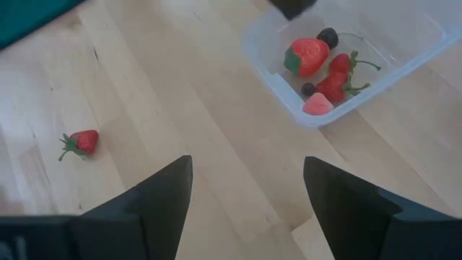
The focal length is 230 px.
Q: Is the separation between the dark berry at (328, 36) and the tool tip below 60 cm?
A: yes
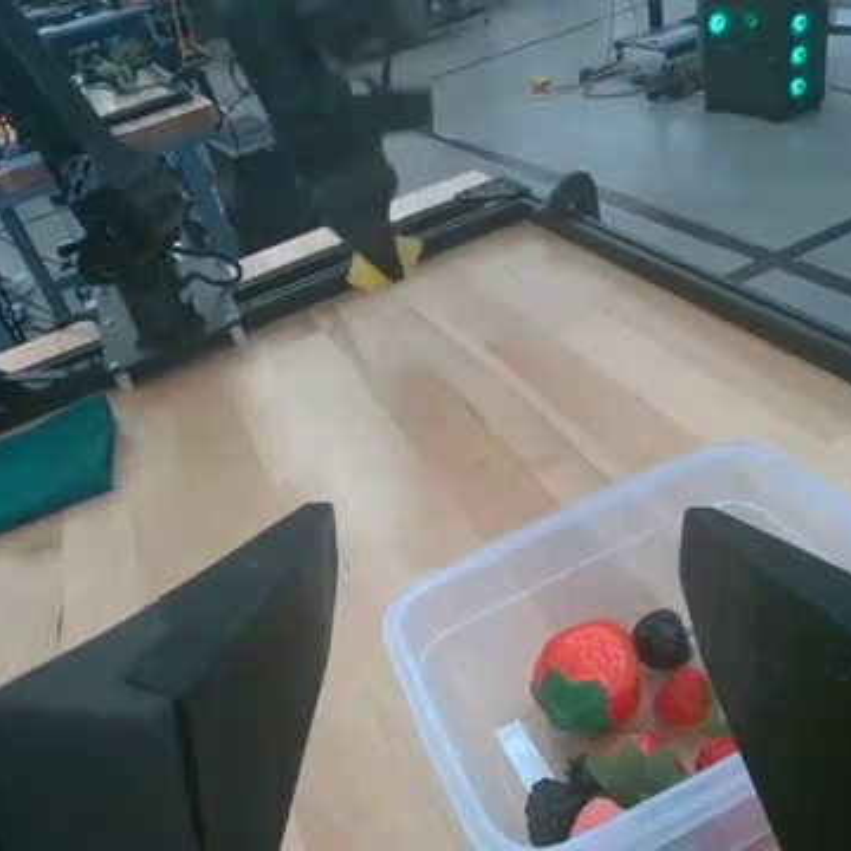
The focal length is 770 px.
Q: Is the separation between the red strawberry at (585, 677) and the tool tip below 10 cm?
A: no
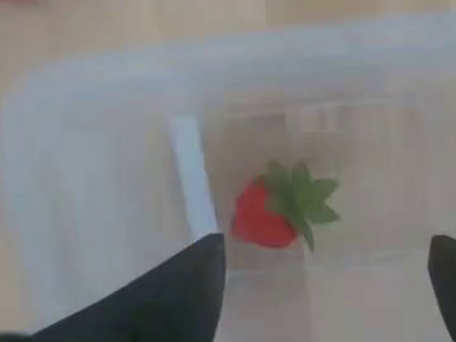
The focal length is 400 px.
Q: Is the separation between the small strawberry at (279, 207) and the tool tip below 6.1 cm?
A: no
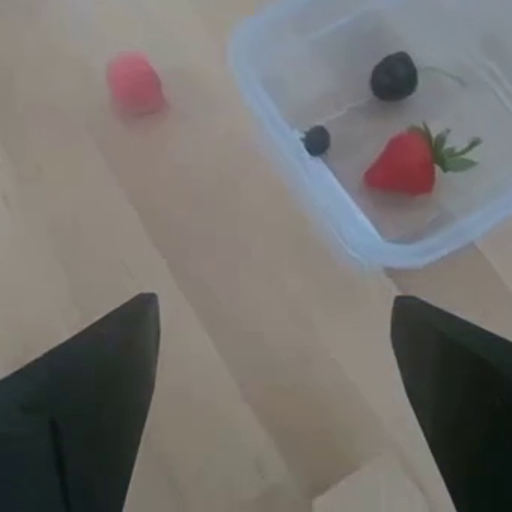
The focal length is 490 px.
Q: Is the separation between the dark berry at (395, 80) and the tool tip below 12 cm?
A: no
